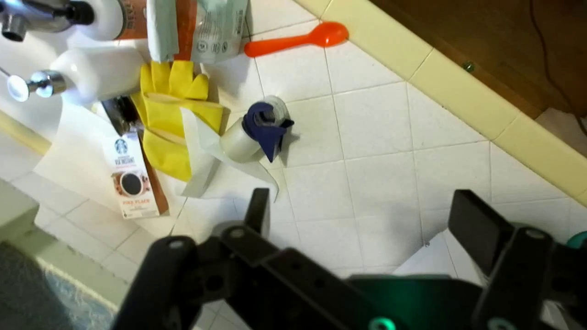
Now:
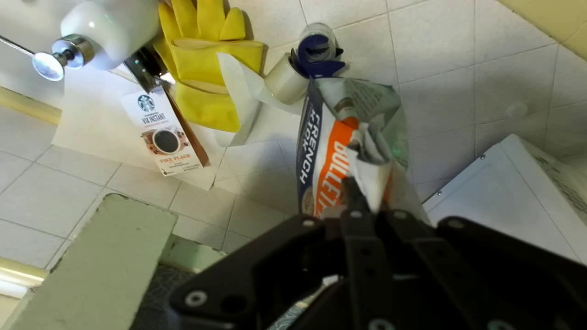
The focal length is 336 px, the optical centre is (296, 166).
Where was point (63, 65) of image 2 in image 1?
[31, 90]
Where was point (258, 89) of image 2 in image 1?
[207, 144]
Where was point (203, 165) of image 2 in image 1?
[161, 213]
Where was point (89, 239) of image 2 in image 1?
out of view
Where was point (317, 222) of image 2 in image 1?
on the gripper
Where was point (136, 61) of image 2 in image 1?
[115, 106]
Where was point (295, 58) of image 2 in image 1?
[245, 122]
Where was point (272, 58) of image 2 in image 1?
[232, 121]
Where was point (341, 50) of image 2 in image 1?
[292, 122]
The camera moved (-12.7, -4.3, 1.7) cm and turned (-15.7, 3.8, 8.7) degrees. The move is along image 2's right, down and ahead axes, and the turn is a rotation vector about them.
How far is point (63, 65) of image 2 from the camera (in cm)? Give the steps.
Same point in image 1: (31, 90)
Lens distortion: small
Corrected for the turn = (31, 90) rotated by (15.7, -3.8, -8.7) degrees = (-52, 28)
Parallax in x = -52 - 63 = -115 px
Pixels from centre = -52 - 296 = -348 px
Depth = (focal length × move right - pixels from centre × move ahead) / parallax = (336 × (-12.7) - (-348) × 1.7) / (-115) = (-4267.2 - (-591.6)) / (-115) = -3675.6 / (-115) = 32.0 cm
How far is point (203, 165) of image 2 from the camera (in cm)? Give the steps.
Same point in image 1: (161, 213)
Lens distortion: small
Corrected for the turn = (161, 213) rotated by (15.7, -3.8, -8.7) degrees = (138, 143)
Parallax in x = 138 - 203 = -65 px
Pixels from centre = 138 - 296 = -158 px
Depth = (focal length × move right - pixels from centre × move ahead) / parallax = (336 × (-12.7) - (-158) × 1.7) / (-65) = (-4267.2 - (-268.6)) / (-65) = -3998.6 / (-65) = 61.5 cm
